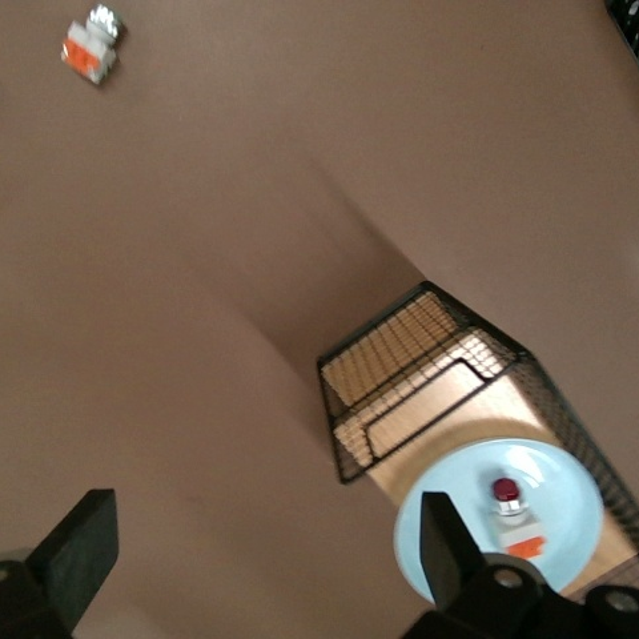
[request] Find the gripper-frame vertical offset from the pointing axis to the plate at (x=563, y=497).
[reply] The up/down move of the end effector in its own frame that lines it up with the plate at (x=563, y=497) is 121 mm down.
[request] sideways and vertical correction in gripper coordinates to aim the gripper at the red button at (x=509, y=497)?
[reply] To center the red button at (x=509, y=497) on the tool axis, the gripper moves 193 mm right and 114 mm down.
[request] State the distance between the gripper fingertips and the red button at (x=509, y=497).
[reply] About 357 mm straight-line.
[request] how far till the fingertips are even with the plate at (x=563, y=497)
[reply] 295 mm from the fingertips.
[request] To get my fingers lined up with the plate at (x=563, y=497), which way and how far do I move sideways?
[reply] 250 mm right to line up with the plate at (x=563, y=497).
